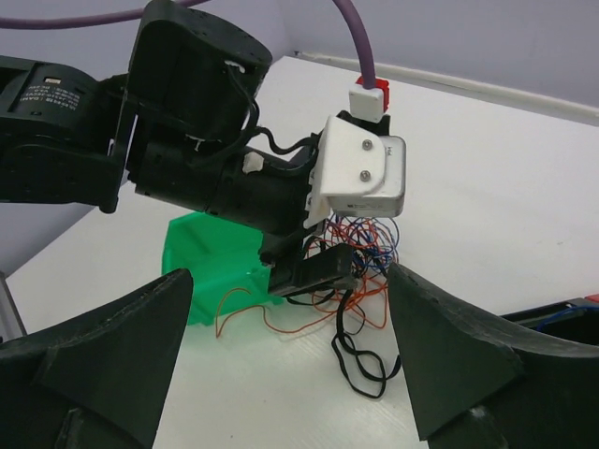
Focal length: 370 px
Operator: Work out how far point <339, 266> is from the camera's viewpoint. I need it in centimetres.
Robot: Approx. 24.3 cm.
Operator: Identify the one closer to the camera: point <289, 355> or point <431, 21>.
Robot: Point <289, 355>.
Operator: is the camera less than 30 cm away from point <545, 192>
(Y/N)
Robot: N.
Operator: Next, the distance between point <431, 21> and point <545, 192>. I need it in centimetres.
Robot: Approx. 32.9 cm.
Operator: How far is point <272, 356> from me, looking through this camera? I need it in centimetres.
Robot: Approx. 40.1 cm.
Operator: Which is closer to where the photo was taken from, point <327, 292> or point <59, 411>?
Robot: Point <59, 411>.
